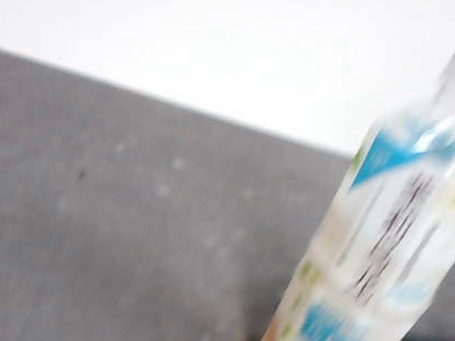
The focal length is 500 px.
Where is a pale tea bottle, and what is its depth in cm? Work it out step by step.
Pixel: (385, 254)
Opposite edges: (338, 190), (452, 265)
Size in the image = √((452 - 338)² + (265 - 190)²) = 136 px
True size ≈ 5.8 cm
Distance from the camera = focal length · true size / size in the image = 500 · 5.8 / 136 = 21.3 cm
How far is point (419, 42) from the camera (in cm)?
68.4
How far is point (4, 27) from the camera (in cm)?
64.4
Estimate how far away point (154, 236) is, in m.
0.41
